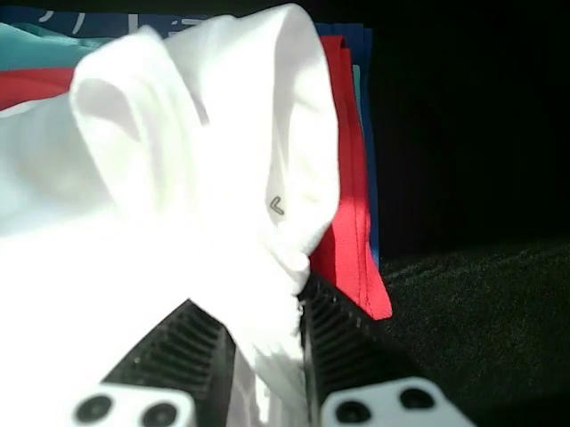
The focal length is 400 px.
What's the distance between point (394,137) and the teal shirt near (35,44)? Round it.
approx 20 centimetres
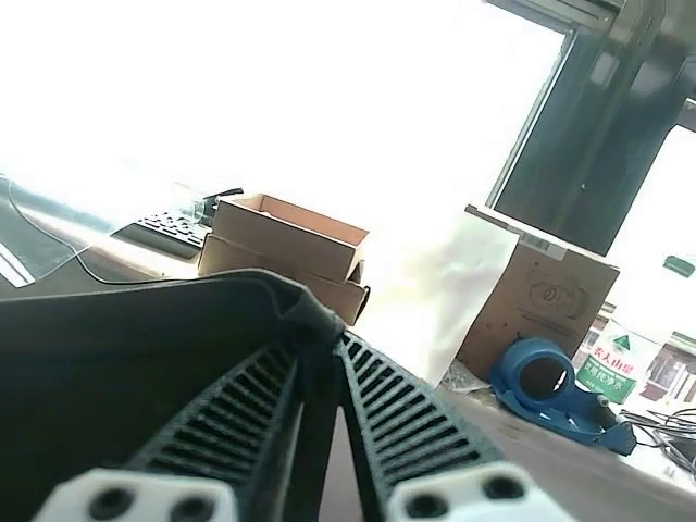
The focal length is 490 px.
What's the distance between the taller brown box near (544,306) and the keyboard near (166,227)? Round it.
approx 55 centimetres
